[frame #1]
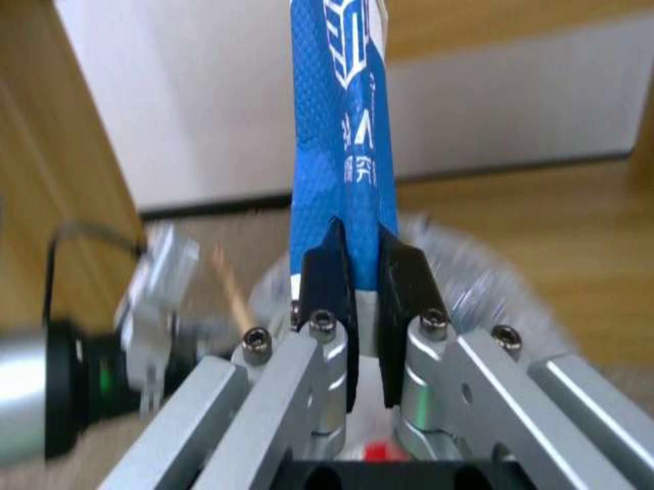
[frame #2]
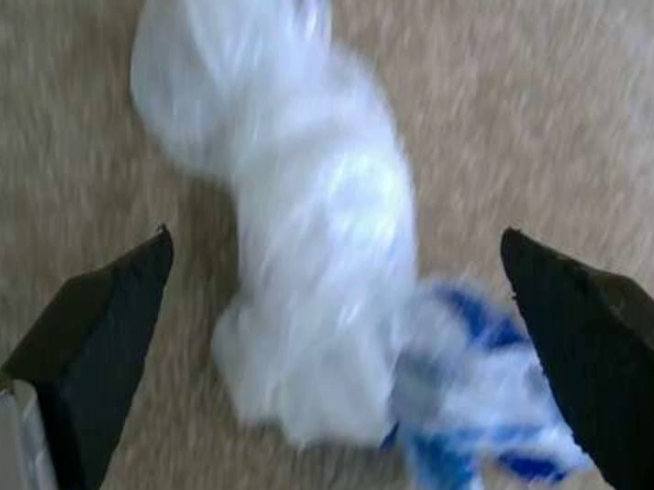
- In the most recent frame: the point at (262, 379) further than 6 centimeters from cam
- yep
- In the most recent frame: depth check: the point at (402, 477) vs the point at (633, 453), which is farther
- the point at (402, 477)
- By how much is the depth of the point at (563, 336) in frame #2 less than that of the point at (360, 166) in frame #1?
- 3.1 centimeters
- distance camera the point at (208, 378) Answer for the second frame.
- roughly 16.4 centimeters
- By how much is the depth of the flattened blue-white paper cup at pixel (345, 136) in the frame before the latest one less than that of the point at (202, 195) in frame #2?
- 4.2 centimeters
